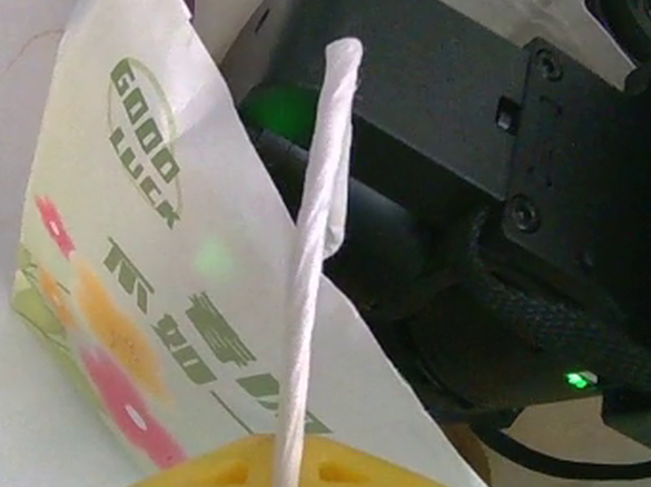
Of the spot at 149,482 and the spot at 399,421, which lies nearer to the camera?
the spot at 149,482
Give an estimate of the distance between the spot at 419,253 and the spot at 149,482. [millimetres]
around 88 millimetres
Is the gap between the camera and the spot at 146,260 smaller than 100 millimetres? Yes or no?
no
